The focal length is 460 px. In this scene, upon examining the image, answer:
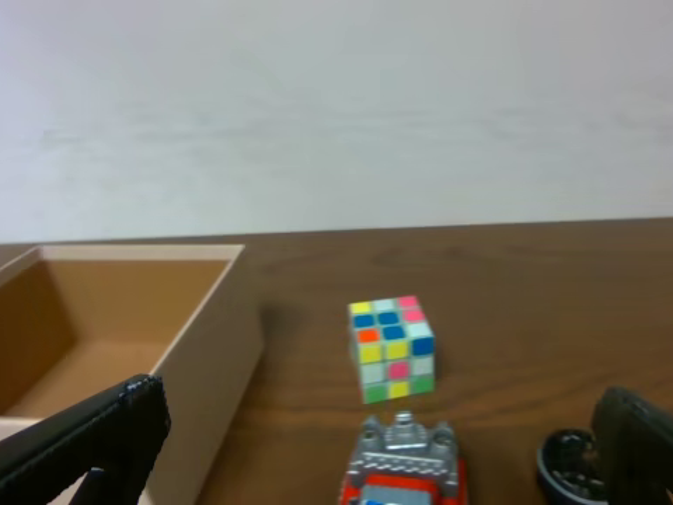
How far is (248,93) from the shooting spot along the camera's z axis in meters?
0.560

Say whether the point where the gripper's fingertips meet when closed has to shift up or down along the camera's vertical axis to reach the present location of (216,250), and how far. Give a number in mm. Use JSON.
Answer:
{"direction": "up", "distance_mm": 36}

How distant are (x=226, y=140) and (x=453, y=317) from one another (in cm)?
36.0

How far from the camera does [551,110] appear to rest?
1.773 feet

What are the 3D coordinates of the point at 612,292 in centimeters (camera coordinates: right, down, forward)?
(28.5, 4.1, 44.6)

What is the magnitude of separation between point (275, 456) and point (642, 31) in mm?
587

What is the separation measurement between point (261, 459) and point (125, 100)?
467mm

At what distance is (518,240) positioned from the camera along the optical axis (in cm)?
56.8

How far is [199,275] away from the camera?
0.393 meters

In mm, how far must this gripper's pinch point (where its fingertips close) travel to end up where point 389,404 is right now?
264

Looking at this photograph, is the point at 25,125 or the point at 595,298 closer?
the point at 595,298

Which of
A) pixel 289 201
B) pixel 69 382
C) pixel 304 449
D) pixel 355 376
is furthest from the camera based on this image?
pixel 289 201

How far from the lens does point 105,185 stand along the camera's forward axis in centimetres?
63.1

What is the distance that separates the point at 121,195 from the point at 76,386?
1.032 feet

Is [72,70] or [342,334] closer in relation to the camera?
[342,334]

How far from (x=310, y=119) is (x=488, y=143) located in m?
0.227

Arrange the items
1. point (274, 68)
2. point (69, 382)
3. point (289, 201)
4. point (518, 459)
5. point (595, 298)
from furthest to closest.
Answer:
1. point (289, 201)
2. point (274, 68)
3. point (595, 298)
4. point (69, 382)
5. point (518, 459)

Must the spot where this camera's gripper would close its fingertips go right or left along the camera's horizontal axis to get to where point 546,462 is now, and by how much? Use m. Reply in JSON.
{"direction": "right", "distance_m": 0.117}

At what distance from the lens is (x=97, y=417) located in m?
0.083

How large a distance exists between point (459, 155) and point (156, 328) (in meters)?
0.404

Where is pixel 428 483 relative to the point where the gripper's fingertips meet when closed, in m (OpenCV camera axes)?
(0.035, 0.074, 0.116)

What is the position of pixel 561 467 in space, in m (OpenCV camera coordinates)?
(0.133, 0.127, 0.256)

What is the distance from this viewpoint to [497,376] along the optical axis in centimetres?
35.7

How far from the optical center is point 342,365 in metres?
0.389

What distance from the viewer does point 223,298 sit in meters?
0.328

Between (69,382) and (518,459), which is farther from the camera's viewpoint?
(69,382)

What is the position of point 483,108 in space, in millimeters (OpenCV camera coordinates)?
(181, -177, 546)
